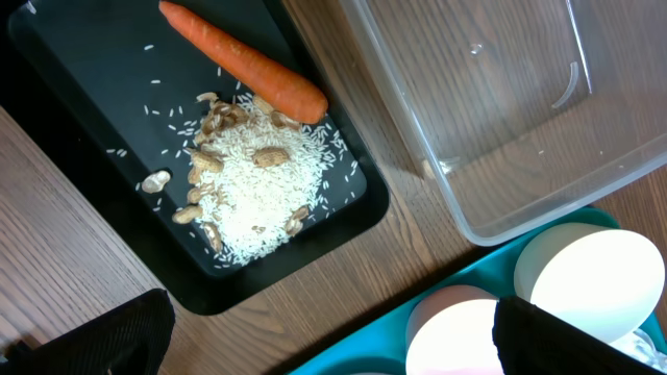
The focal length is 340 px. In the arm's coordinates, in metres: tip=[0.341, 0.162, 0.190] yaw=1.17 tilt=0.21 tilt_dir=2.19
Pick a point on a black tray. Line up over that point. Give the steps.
Black tray: pixel (77, 109)
Spot straight below the gripper: (307, 166)
Gap right in the image ≈ -0.172 m
Gap up in the image ≈ 0.045 m
Image right, in the arm's axes = (cos(yaw), sin(yaw)) = (cos(1.17), sin(1.17)) = (0.390, 0.921)
Image up, in the arm's axes = (-sin(yaw), cos(yaw)) = (-0.921, 0.390)
Move = gap right × image right + gap up × image up = -0.172 × (0.390, 0.921) + 0.045 × (-0.921, 0.390) = (-0.109, -0.141) m
Target = tip + move = (0.341, 0.162) + (-0.109, -0.141) = (0.232, 0.021) m
Length of the move = √((-0.109)² + (-0.141)²) = 0.178 m
Lined up before the move (within 0.02 m)? 0.178 ≥ 0.02, so no
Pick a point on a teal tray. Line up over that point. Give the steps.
Teal tray: pixel (371, 352)
Spot straight below the gripper: (307, 166)
Gap right in the image ≈ 0.062 m
Gap up in the image ≈ -0.196 m
Image right, in the arm's axes = (cos(yaw), sin(yaw)) = (cos(1.17), sin(1.17)) = (0.390, 0.921)
Image up, in the arm's axes = (-sin(yaw), cos(yaw)) = (-0.921, 0.390)
Move = gap right × image right + gap up × image up = 0.062 × (0.390, 0.921) + (-0.196) × (-0.921, 0.390) = (0.205, -0.019) m
Target = tip + move = (0.341, 0.162) + (0.205, -0.019) = (0.546, 0.143) m
Length of the move = √(0.205² + (-0.019)²) = 0.206 m
Lined up before the move (within 0.02 m)? 0.206 ≥ 0.02, so no
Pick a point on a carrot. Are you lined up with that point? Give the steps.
Carrot: pixel (276, 83)
Spot straight below the gripper: (307, 166)
Gap right in the image ≈ -0.022 m
Gap up in the image ≈ 0.064 m
Image right, in the arm's axes = (cos(yaw), sin(yaw)) = (cos(1.17), sin(1.17)) = (0.390, 0.921)
Image up, in the arm's axes = (-sin(yaw), cos(yaw)) = (-0.921, 0.390)
Move = gap right × image right + gap up × image up = -0.022 × (0.390, 0.921) + 0.064 × (-0.921, 0.390) = (-0.068, 0.005) m
Target = tip + move = (0.341, 0.162) + (-0.068, 0.005) = (0.273, 0.167) m
Length of the move = √((-0.068)² + 0.005²) = 0.068 m
Lined up (within 0.02 m)? 0.068 ≥ 0.02, so no
